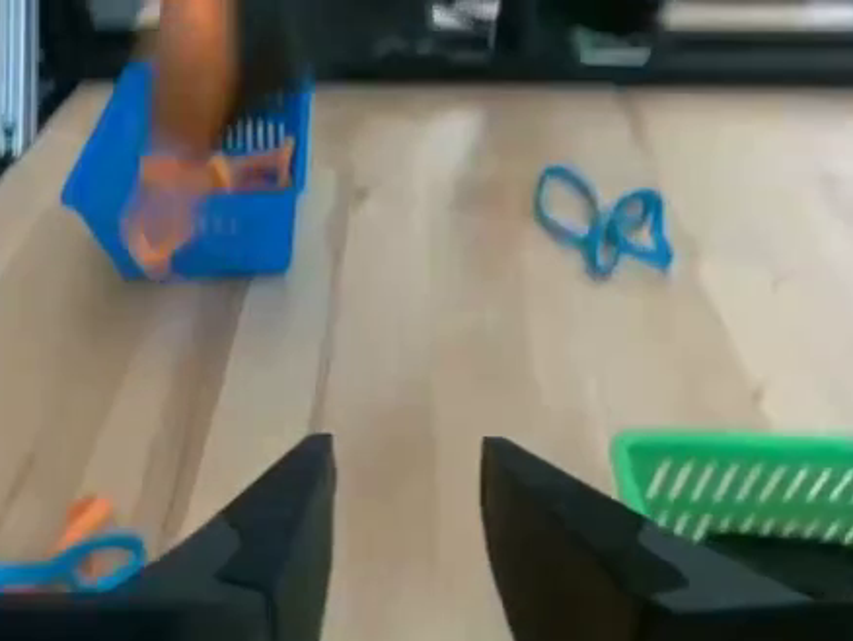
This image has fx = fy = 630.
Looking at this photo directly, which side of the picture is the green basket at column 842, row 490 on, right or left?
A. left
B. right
B
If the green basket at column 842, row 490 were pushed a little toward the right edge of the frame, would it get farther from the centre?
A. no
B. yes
B
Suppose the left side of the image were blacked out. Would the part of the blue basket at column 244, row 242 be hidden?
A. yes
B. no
A
